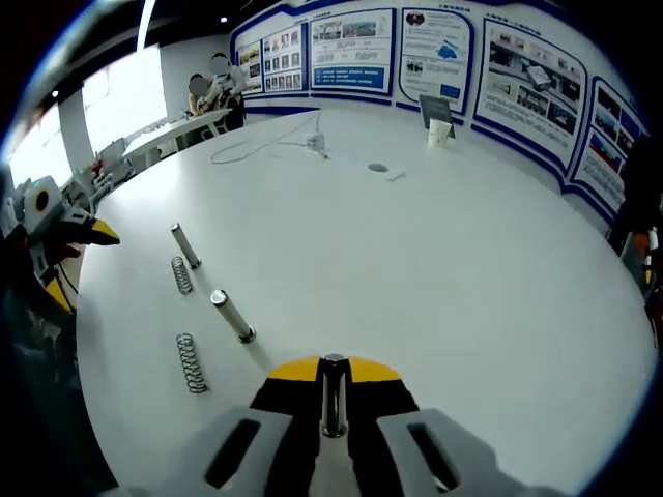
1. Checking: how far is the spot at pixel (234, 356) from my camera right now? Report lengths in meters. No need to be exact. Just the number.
0.15
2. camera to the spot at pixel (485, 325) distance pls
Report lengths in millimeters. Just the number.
168
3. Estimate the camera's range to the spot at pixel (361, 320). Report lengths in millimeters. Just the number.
178
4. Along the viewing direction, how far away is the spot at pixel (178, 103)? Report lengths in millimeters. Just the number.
2582
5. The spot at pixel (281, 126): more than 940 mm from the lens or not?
no
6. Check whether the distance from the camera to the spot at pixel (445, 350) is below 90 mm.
no
